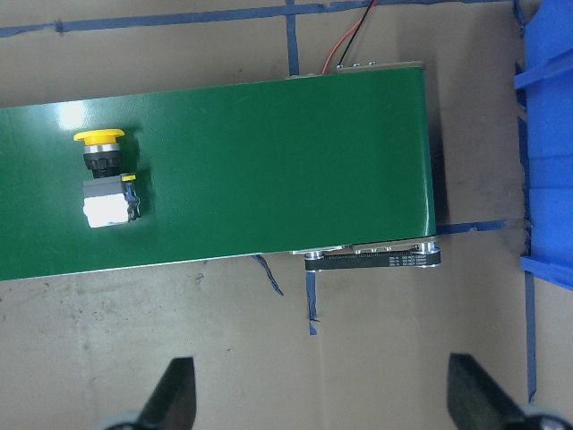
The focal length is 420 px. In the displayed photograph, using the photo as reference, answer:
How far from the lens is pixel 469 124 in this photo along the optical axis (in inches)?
17.34

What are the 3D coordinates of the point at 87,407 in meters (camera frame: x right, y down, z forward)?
(-0.219, 0.209, 0.451)

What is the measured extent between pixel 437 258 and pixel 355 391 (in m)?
0.184

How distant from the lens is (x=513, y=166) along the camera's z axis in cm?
44.5

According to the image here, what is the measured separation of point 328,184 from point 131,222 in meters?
0.178

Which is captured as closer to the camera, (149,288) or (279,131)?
(279,131)

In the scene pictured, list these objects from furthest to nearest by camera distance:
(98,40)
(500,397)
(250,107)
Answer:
(98,40) → (250,107) → (500,397)

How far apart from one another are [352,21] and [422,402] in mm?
416

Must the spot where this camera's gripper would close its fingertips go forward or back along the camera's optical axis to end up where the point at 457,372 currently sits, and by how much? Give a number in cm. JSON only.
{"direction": "back", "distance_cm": 2.4}

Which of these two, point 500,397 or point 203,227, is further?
point 203,227

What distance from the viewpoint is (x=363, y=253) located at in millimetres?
388

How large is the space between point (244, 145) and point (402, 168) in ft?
0.465

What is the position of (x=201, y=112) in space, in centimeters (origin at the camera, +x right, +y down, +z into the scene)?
(-7.6, -9.0, 36.4)

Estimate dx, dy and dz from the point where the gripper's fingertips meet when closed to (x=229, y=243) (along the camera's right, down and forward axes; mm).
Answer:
(-64, -33, 211)

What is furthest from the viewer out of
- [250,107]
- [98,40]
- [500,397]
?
[98,40]

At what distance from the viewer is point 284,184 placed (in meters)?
0.370

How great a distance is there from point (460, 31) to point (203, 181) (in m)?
0.308

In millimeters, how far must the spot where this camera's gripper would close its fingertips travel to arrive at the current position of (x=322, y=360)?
312

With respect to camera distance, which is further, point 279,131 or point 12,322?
point 12,322

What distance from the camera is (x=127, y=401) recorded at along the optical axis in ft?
1.483

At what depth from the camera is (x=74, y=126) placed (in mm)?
363

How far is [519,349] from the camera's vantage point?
18.08 inches

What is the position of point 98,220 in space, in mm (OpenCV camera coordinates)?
(-158, 5, 345)

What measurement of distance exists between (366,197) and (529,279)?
22.8 centimetres

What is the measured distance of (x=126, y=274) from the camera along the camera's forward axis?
44.3 centimetres

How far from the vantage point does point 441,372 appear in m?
0.459

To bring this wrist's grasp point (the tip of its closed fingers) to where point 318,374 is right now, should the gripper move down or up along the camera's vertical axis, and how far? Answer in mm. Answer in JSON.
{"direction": "down", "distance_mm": 116}
